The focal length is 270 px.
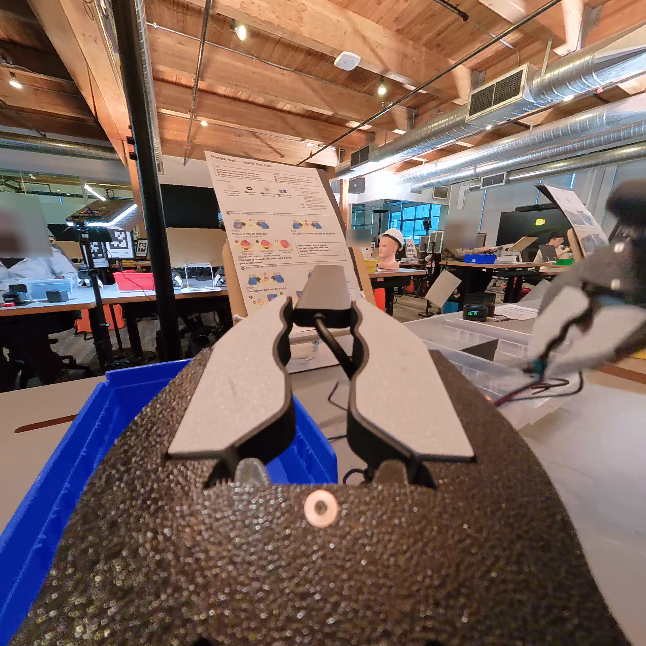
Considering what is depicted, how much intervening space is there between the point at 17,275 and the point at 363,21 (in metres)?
4.074

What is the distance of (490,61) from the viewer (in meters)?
3.674

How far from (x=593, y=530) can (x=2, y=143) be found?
7.938 meters

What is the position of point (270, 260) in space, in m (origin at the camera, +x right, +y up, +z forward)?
(-0.110, 0.131, 0.564)

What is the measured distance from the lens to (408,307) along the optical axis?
4.644 m

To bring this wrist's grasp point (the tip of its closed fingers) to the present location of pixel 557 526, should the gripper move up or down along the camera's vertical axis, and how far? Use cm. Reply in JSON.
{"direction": "down", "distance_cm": 4.8}

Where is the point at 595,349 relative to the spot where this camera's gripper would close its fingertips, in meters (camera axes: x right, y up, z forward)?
(0.242, -0.034, 0.097)

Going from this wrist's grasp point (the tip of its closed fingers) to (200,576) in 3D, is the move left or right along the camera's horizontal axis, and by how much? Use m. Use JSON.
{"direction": "left", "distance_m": 0.018}

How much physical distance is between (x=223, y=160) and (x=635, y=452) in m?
0.872

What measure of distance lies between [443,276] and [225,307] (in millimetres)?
2913

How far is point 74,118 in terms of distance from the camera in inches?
196.69

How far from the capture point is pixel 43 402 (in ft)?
1.603

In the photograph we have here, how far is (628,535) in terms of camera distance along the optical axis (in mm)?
263

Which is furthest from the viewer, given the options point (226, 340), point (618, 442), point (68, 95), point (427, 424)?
point (68, 95)

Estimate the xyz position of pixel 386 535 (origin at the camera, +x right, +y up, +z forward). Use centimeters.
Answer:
(1.1, -3.6, 4.6)

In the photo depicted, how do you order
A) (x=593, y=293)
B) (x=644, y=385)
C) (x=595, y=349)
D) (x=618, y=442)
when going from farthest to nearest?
(x=644, y=385) > (x=618, y=442) > (x=593, y=293) > (x=595, y=349)

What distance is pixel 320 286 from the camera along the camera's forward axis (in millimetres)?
148

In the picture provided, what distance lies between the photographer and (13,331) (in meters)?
1.348

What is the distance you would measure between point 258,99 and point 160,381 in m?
5.817

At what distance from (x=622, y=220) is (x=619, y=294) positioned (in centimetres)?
7.2

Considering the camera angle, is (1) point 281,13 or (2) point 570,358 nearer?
(2) point 570,358

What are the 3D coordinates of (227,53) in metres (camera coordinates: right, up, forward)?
(-1.239, 3.499, 3.521)

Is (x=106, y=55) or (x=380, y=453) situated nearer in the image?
(x=380, y=453)

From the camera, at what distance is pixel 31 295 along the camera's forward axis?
1435 mm

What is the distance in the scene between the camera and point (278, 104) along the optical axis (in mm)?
4824

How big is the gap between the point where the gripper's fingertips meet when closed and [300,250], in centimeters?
48.9

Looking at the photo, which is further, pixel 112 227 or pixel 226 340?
pixel 112 227
